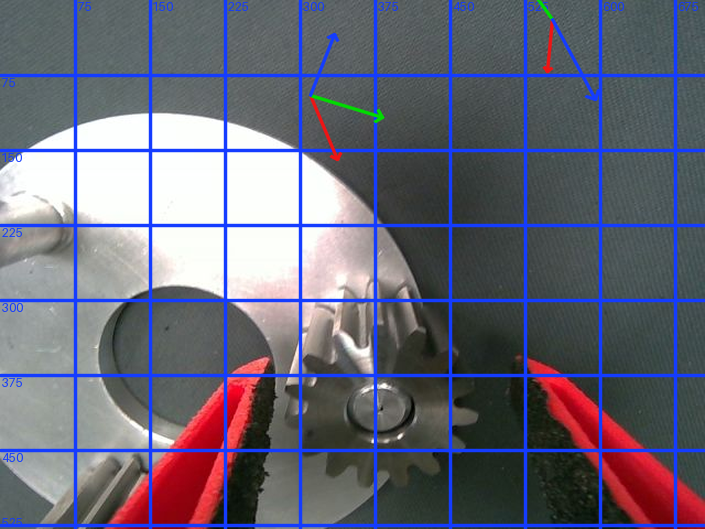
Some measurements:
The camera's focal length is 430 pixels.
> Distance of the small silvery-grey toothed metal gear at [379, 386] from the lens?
0.091 metres
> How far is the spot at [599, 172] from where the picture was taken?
0.109 metres
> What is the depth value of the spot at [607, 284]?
0.118 metres
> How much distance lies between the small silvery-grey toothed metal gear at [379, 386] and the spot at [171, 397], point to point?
0.073 metres
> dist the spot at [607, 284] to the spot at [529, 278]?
0.023 metres
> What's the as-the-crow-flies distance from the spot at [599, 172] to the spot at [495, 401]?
0.072 metres
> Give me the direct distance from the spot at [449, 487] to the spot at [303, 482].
0.049 metres
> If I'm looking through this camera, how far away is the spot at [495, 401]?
0.130 metres
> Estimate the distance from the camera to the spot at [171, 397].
0.128 metres
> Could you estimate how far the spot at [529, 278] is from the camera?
0.118 metres
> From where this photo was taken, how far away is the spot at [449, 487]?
0.140 metres
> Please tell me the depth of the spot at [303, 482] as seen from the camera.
0.131 metres
